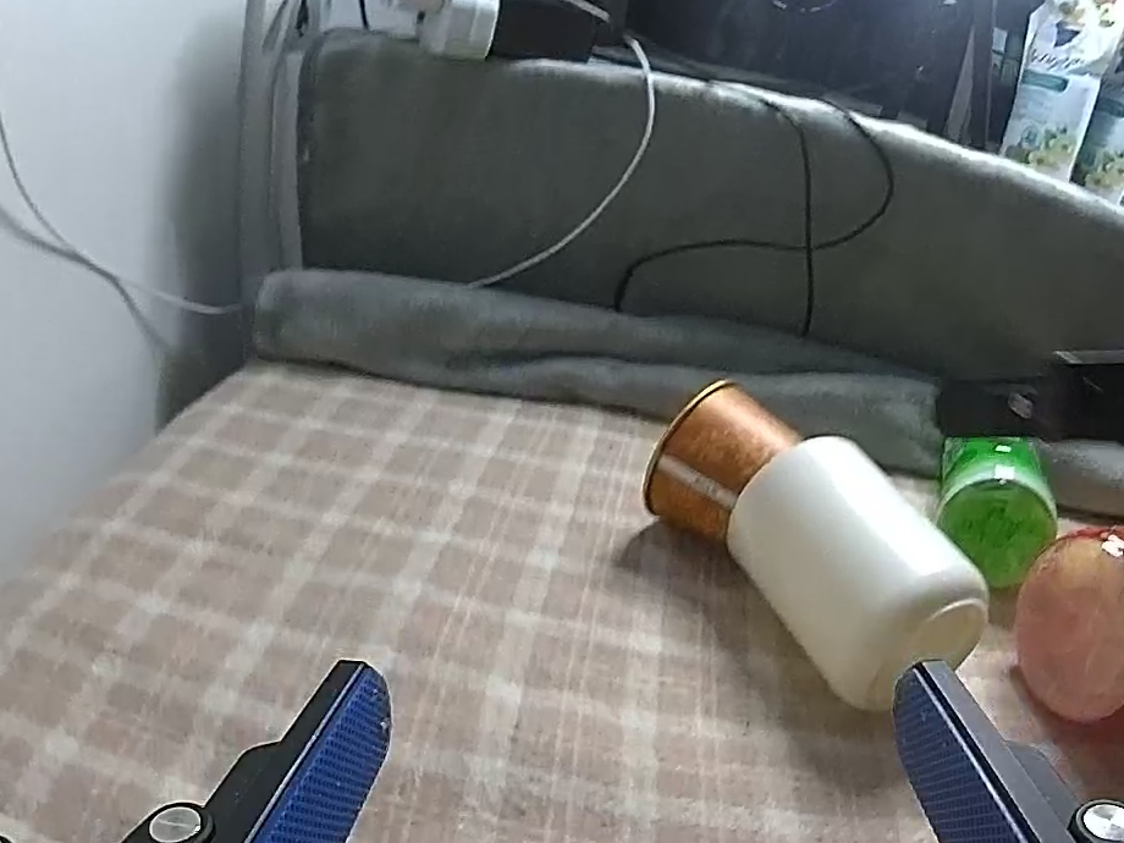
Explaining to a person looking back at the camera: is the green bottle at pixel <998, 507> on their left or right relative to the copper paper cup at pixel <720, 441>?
left
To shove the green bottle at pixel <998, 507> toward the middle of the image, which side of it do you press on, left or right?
right
